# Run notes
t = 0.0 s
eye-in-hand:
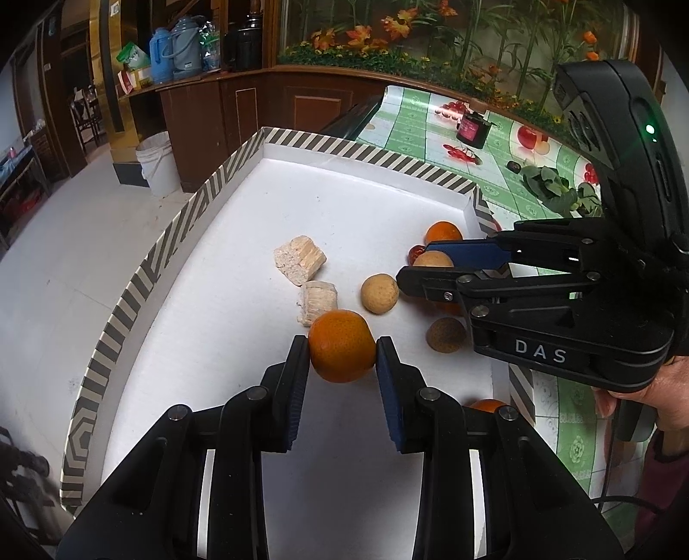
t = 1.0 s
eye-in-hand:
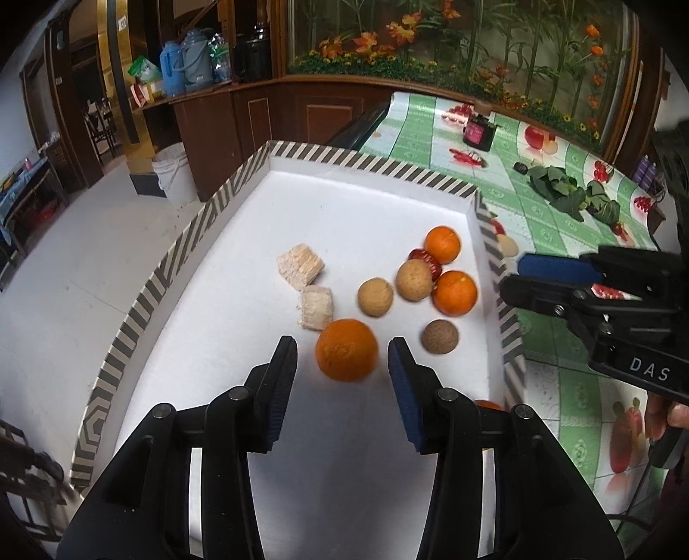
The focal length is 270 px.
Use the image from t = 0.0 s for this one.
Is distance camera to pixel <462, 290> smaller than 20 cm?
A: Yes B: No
A
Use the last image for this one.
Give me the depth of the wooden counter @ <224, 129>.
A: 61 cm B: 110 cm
B
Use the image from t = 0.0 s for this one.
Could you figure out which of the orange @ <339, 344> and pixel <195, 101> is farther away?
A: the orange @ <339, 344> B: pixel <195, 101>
B
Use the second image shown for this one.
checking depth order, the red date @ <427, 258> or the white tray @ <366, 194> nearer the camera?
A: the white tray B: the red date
B
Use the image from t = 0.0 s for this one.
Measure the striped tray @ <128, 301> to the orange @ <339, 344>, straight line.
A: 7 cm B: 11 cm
B
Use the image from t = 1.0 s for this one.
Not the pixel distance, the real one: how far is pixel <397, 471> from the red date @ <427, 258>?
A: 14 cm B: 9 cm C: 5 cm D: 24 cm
A
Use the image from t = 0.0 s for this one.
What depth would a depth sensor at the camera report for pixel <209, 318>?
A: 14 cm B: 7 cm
A
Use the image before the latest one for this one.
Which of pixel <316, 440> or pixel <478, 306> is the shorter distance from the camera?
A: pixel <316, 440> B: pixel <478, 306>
B
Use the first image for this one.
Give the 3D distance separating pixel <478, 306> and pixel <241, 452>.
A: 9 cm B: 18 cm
A
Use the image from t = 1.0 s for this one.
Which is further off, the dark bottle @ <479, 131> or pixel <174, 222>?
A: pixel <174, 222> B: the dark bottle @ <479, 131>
A
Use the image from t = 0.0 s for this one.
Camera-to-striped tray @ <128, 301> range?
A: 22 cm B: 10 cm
B
